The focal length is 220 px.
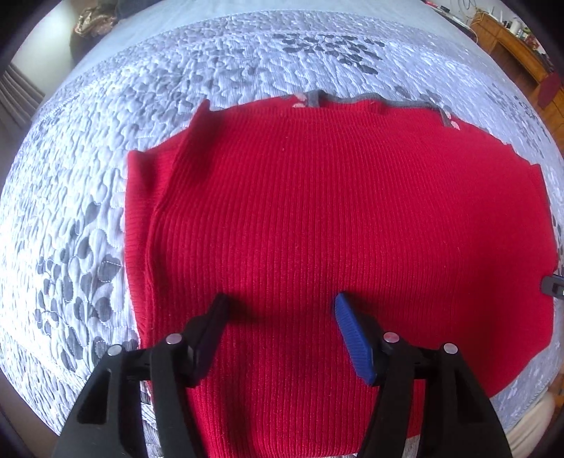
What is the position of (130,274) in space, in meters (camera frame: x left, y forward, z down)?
(0.095, 0.113, 0.022)

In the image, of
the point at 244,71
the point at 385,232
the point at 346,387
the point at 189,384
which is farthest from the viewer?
the point at 244,71

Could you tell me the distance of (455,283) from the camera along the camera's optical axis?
0.108 meters

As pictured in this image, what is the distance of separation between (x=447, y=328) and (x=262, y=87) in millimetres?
270

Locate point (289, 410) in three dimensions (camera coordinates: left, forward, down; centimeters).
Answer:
(-0.5, 9.3, 9.4)

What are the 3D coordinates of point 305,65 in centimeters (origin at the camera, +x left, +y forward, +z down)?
(-3.0, 19.7, -21.1)

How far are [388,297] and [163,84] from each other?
33.1 cm

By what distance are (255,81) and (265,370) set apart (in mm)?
264

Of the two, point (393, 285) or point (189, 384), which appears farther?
point (393, 285)

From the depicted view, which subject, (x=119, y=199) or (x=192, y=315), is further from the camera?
(x=119, y=199)

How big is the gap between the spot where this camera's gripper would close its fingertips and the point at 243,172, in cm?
8.1

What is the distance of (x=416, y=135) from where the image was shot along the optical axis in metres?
0.147

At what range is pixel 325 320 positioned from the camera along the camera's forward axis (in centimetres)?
10.9

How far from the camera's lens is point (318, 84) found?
184 millimetres

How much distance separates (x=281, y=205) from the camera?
12.3cm

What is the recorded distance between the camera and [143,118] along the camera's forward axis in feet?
0.580

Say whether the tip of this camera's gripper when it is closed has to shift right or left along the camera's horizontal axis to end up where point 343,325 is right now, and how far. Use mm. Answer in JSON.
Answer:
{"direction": "right", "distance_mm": 30}

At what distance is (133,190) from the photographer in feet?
0.432

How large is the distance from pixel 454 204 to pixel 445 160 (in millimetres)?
45

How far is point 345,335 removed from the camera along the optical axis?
0.299 feet

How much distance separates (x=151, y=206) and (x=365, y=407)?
7.26 inches

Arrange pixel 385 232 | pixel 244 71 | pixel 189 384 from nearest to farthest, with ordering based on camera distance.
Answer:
pixel 189 384
pixel 385 232
pixel 244 71

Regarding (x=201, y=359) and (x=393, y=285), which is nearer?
(x=201, y=359)

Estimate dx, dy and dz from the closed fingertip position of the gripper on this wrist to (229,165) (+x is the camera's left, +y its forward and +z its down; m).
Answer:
(0.034, 0.004, -0.085)

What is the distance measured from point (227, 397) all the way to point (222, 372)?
1.6cm

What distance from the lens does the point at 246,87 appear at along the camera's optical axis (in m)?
0.189

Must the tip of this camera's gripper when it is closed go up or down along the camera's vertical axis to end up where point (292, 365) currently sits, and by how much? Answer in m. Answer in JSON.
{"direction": "down", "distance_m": 0.033}
